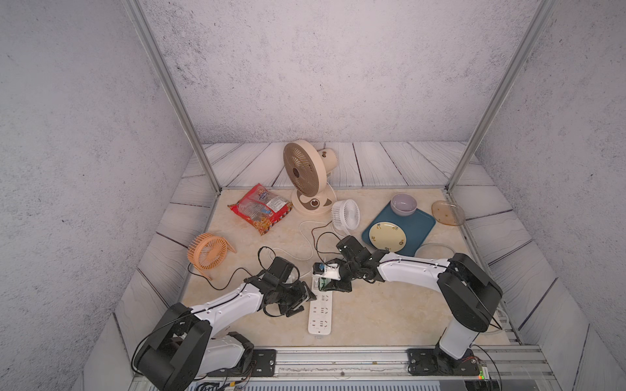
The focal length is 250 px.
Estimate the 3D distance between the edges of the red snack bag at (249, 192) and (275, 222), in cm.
22.0
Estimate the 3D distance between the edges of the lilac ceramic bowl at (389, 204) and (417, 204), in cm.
12.1
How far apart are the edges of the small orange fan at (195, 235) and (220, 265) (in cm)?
14.8
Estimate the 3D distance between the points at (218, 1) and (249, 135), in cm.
44.2
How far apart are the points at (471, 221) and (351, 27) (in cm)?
92.2
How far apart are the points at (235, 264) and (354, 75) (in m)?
0.834
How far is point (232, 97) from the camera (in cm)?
92.7
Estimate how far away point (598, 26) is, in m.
0.598
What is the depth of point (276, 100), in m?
0.939
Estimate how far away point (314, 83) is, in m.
0.894
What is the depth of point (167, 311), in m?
0.451
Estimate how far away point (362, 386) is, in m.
0.708
